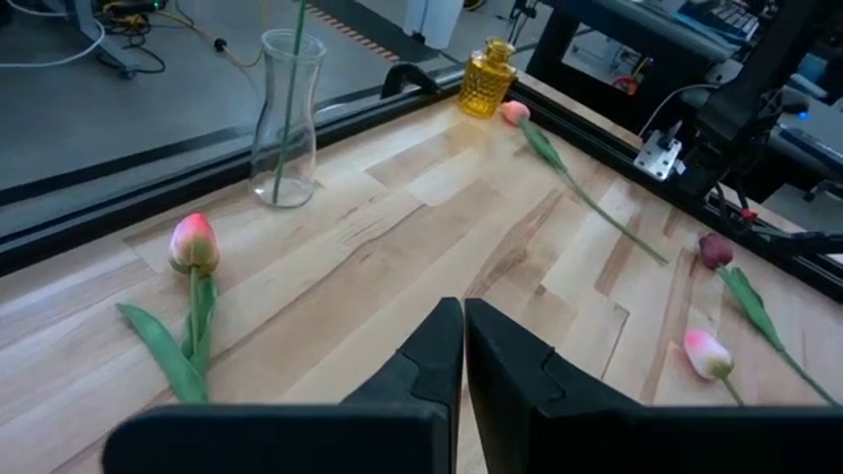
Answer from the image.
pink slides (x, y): no pink slides in this image
wooden desk position in the image: (435, 225)
small yellow vase pixel: (488, 79)
the maroon tulip measured width: 4 cm
pink tulip pixel: (194, 242)
